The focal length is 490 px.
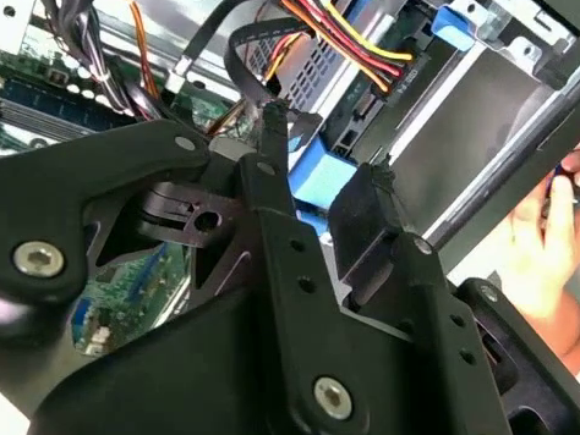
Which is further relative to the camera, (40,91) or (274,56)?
(40,91)

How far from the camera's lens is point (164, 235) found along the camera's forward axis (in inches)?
4.29

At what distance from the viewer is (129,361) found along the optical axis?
0.209ft

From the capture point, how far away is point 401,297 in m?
0.11

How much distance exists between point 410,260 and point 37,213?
7.9 centimetres

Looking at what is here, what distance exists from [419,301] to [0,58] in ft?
0.98

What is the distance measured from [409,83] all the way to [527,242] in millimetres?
338

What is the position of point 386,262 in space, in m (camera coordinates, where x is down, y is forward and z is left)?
(0.011, 0.123, -0.024)

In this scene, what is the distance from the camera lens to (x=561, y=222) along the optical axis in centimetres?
43.1

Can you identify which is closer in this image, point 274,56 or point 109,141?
point 109,141

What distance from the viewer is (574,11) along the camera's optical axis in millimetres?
175

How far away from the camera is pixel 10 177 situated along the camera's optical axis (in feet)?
0.24

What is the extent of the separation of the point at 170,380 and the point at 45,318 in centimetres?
1.8

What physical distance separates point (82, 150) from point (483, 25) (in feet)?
0.55

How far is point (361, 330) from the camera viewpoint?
8.9 cm

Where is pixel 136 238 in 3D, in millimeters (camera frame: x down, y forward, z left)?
(4, 102, 32)

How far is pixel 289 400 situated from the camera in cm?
6.2

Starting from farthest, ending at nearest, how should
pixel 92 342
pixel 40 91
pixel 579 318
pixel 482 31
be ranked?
1. pixel 579 318
2. pixel 92 342
3. pixel 40 91
4. pixel 482 31

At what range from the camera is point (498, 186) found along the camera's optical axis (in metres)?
0.23

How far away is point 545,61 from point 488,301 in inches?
5.22

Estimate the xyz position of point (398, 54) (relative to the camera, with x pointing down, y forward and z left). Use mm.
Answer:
(-63, 186, -42)

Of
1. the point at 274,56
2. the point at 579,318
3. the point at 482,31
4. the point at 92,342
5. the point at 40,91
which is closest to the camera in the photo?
the point at 482,31

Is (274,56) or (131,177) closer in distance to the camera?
(131,177)
